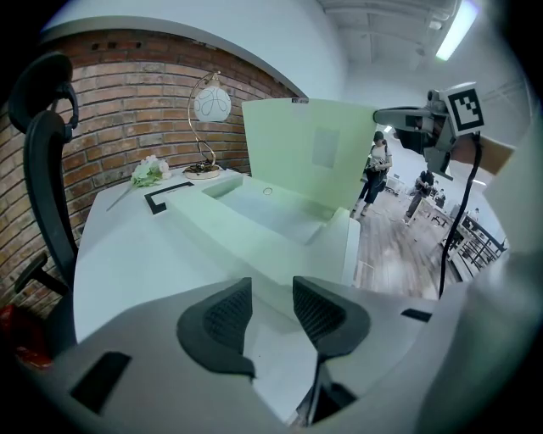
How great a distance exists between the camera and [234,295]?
8.5 cm

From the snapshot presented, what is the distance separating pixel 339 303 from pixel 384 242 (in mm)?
2132

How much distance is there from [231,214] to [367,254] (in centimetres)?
165.6

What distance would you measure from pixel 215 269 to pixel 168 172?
0.466m

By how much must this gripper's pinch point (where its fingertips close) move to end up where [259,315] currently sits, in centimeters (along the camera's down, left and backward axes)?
(5.7, 2.2, -1.1)

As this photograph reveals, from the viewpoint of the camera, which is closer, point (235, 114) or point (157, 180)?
point (157, 180)

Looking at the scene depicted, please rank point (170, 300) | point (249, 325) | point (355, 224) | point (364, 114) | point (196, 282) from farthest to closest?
point (355, 224), point (364, 114), point (196, 282), point (249, 325), point (170, 300)

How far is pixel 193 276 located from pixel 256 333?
107 mm

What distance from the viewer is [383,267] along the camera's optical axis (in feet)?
3.613

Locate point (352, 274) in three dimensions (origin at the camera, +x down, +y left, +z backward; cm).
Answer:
(9.0, -12.5, -16.9)

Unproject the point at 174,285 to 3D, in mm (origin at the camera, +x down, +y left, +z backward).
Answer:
(89, 125, -129)

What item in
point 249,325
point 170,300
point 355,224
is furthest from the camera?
point 355,224

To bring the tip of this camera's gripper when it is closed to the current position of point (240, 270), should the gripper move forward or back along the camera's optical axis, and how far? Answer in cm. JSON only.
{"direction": "forward", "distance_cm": 2.5}

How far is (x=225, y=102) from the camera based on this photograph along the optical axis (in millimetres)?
322

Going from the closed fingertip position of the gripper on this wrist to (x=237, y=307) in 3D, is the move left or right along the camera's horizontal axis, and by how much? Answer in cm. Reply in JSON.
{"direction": "left", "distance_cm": 3.5}

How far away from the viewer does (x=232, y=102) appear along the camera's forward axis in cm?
61.3

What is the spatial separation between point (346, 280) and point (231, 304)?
0.163m

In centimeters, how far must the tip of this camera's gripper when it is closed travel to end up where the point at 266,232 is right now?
5.7

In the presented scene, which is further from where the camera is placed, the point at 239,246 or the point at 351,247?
the point at 351,247

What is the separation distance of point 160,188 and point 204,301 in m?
0.440

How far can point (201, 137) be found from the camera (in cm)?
58.8

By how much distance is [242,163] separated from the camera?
919 mm

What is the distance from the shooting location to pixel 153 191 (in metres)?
0.293

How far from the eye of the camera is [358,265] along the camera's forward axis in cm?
111.8

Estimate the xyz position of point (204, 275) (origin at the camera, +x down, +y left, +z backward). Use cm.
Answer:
(7.9, 9.0, -15.2)

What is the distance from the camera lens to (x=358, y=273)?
104.1 cm

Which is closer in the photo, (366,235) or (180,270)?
(180,270)
